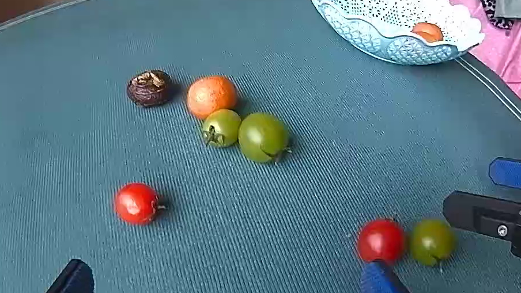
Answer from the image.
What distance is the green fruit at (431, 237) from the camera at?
18.0cm
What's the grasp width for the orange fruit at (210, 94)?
3.8cm
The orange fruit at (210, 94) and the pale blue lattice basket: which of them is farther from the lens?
the pale blue lattice basket
